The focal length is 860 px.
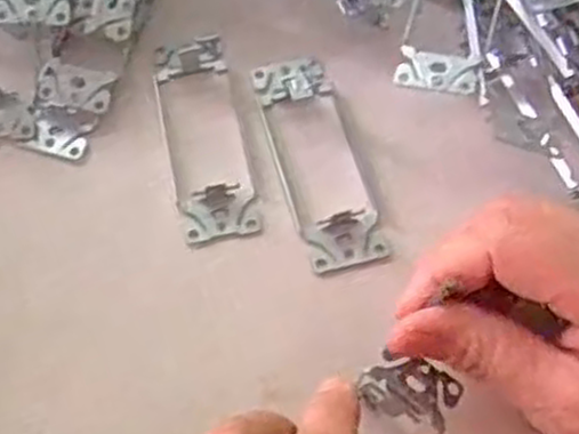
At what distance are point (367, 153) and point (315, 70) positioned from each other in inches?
1.89

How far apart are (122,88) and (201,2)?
6.2 centimetres

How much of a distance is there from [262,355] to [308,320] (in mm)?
24

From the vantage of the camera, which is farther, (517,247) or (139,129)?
(139,129)

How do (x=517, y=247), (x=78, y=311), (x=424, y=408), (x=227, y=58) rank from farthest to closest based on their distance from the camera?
(x=227, y=58) → (x=78, y=311) → (x=424, y=408) → (x=517, y=247)

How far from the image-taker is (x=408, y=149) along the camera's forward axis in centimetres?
38.7

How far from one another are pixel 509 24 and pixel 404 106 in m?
0.061

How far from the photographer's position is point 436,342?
299 mm

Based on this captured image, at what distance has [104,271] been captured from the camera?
363mm

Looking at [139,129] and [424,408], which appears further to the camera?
[139,129]

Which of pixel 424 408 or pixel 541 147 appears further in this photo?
pixel 541 147

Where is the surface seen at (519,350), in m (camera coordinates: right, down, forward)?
(0.075, 0.044, 0.292)

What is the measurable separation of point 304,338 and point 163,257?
6.9 centimetres

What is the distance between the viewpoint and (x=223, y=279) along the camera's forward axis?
0.360 m

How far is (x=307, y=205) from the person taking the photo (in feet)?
1.225

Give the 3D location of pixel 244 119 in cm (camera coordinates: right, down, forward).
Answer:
(-2.0, -4.5, 39.1)

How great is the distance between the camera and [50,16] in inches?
14.56

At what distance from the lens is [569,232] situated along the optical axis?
0.952 ft

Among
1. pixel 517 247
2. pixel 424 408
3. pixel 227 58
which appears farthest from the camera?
pixel 227 58

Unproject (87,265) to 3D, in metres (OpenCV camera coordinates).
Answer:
(-0.087, 0.021, 0.364)

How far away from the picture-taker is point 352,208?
37.3 cm

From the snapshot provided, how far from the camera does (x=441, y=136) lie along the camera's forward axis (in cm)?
38.8

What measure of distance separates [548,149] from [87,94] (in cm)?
20.1
